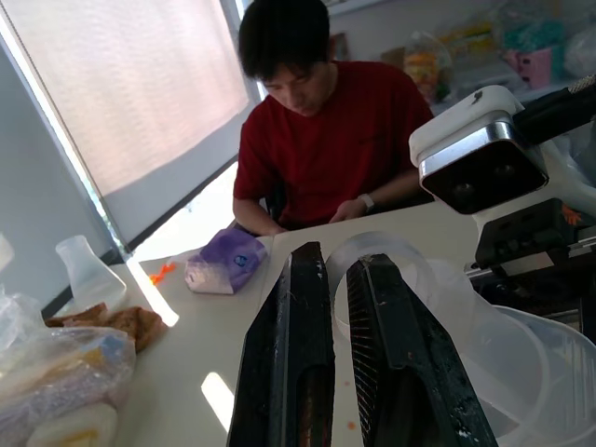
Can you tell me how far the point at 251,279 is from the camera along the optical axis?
627mm

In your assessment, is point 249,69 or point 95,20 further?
point 95,20

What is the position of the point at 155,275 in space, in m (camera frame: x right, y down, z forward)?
(-0.280, 0.102, 0.728)

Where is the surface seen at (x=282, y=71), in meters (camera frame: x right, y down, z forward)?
(-0.030, -0.308, 0.742)

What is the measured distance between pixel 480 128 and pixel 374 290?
103mm

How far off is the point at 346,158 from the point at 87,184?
715 mm

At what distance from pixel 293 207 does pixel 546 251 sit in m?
0.822

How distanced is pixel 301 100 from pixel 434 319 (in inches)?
31.06

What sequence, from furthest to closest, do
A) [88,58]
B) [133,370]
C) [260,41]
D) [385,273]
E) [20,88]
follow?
[88,58] → [20,88] → [260,41] → [133,370] → [385,273]

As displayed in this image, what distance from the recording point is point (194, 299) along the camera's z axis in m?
0.614

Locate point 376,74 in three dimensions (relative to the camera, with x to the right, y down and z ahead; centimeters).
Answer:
(18.3, -34.4, 84.9)

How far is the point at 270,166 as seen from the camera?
923 mm

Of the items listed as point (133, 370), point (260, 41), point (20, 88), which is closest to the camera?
point (133, 370)

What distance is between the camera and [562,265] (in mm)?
146

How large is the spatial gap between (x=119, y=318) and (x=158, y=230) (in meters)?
0.734

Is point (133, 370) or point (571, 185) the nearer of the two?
point (571, 185)

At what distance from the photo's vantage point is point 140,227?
47.12 inches

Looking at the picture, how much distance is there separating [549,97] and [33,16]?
3.816 ft

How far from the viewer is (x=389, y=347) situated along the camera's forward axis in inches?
2.45

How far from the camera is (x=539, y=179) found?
0.152 meters

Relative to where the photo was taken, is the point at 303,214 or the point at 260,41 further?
the point at 303,214

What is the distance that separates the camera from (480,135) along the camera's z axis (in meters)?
0.143

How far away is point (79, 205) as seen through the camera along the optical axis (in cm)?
100.0
